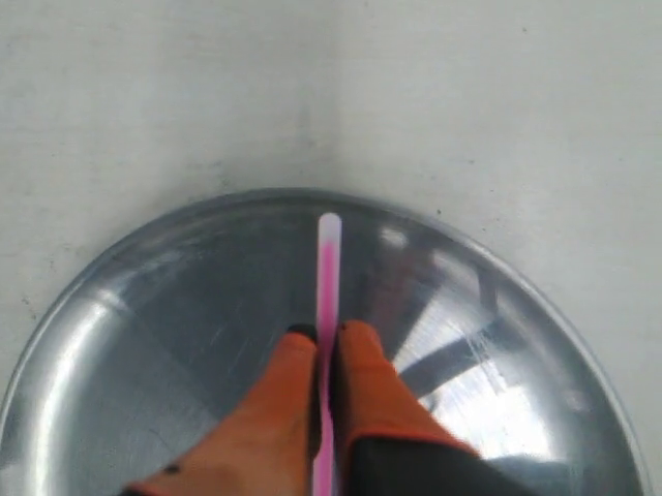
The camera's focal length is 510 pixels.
[request] How much distance separates the camera from the spot at pixel column 462, row 128?
(1) 0.59 meters
(2) 0.34 meters
(3) 0.20 meters
(4) 1.00 meters
[reply] 3
[request] How much distance separates the camera from the spot at pixel column 192, row 212?
(1) 0.20 meters
(2) 1.94 meters
(3) 0.92 meters
(4) 0.43 meters
[reply] 1
[request] How much distance separates the camera from the spot at pixel column 43, row 298?
(1) 0.10 meters
(2) 0.15 meters
(3) 0.35 meters
(4) 0.23 meters
[reply] 4
[request] How much distance separates the camera from the spot at pixel column 566, row 120?
(1) 0.09 meters
(2) 0.19 meters
[reply] 2
[request] How much distance separates the camera from the spot at pixel column 104, row 246?
(1) 0.22 meters
(2) 0.11 meters
[reply] 1
